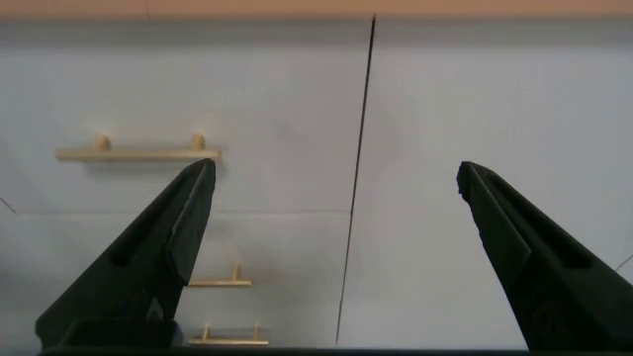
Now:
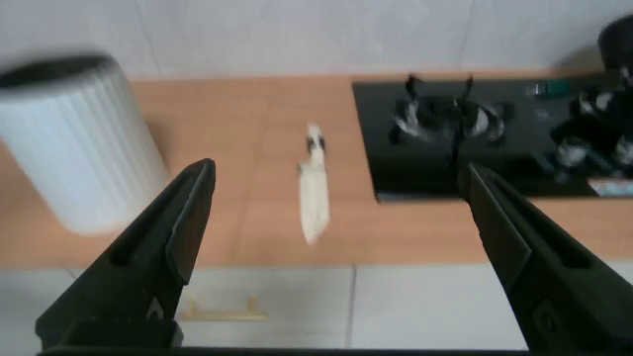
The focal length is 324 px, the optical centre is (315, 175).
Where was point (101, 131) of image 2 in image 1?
out of view
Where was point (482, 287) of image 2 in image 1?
[584, 105]
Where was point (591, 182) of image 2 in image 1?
out of view
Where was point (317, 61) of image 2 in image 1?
out of view
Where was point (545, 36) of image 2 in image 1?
out of view
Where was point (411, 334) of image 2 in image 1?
[439, 237]
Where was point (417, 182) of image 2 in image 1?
out of view
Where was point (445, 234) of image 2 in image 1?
out of view
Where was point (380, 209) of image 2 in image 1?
out of view
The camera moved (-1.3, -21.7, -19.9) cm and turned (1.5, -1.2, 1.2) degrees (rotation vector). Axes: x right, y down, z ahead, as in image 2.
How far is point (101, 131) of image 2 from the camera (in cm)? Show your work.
Same point in image 1: out of view, so can't triangulate
Estimated depth ≈ 37.8 cm
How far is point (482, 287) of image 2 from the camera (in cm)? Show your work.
Same point in image 1: (584, 105)
Lens distortion: small
Without the rotation = (584, 105) rotated by (-1.5, 1.2, -1.2) degrees = (593, 107)
Shift in y = 107 − 287 = -180 px
Pixels from centre = 107 − 175 = -68 px
Depth = (focal length × move down − pixels from centre × move ahead) ÷ shift = (324 × (-21.7) − (-68) × (-19.9)) ÷ (-180) = (-7030.8 − 1353.2) ÷ (-180) = -8384 ÷ (-180) = 46.6 cm
